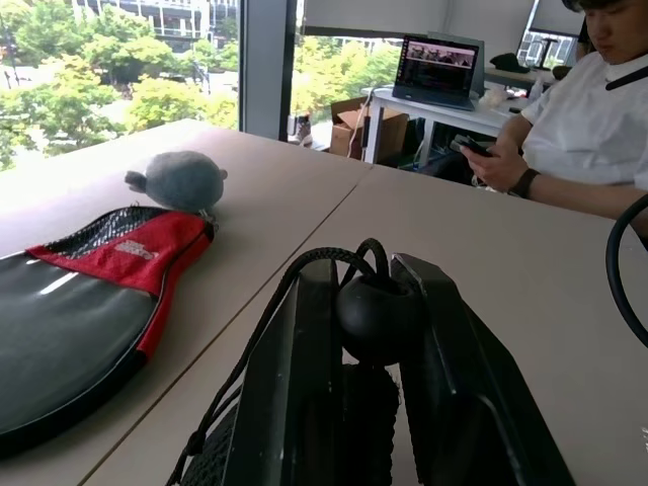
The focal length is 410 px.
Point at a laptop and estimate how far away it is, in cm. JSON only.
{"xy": [430, 61], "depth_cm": 131.6}
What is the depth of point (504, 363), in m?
0.066
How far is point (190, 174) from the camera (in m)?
0.408
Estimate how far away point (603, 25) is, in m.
0.807
